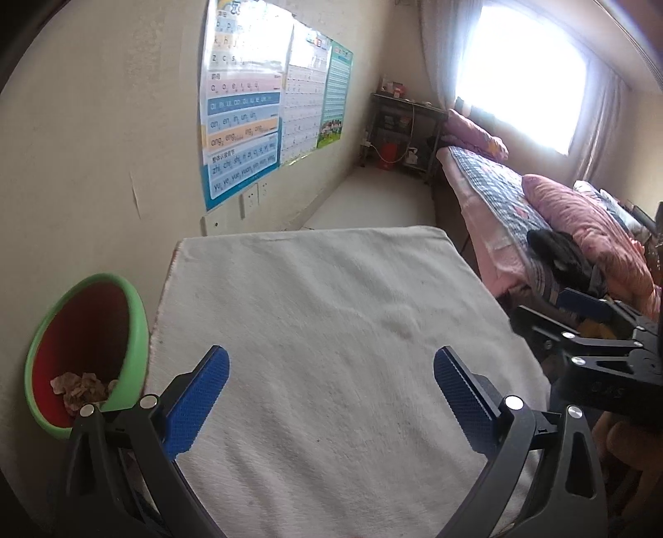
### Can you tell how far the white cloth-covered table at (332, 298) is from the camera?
The white cloth-covered table at (332, 298) sits about 0.35 m away.

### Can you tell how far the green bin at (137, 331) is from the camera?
The green bin at (137, 331) sits about 0.21 m away.

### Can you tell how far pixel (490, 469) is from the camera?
Pixel (490, 469) sits about 0.04 m away.

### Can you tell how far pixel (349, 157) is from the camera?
Pixel (349, 157) sits about 1.80 m away.

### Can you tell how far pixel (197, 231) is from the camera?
Pixel (197, 231) sits about 0.57 m away.

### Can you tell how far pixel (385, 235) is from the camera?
Pixel (385, 235) sits about 0.48 m away.

